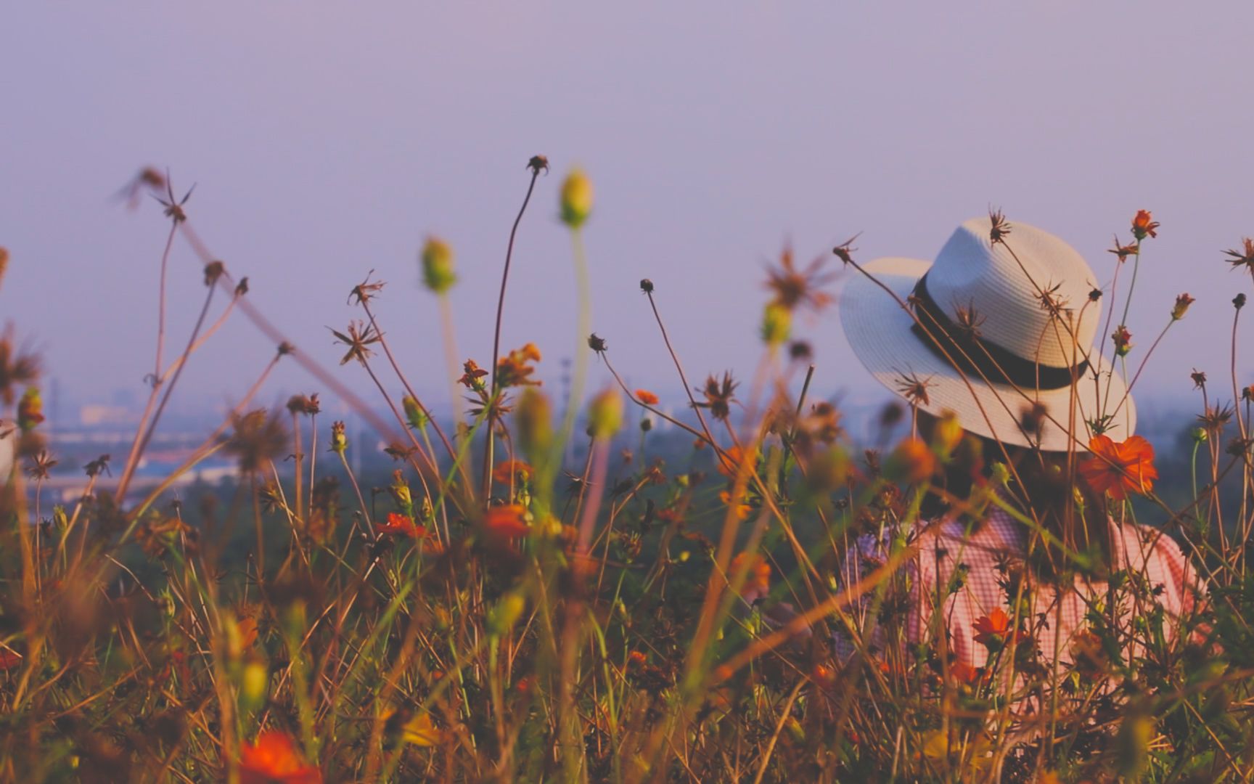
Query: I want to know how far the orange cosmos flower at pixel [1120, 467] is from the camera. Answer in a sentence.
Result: The image puts the orange cosmos flower at pixel [1120, 467] at a depth of 1.4 metres.
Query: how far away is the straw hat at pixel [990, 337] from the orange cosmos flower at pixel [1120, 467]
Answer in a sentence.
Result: Taking depth into account, the orange cosmos flower at pixel [1120, 467] and the straw hat at pixel [990, 337] are 0.5 metres apart.
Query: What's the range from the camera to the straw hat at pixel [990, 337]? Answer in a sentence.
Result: The depth of the straw hat at pixel [990, 337] is 1.9 metres.
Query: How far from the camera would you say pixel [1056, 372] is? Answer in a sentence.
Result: The camera sees pixel [1056, 372] at a depth of 1.9 metres.
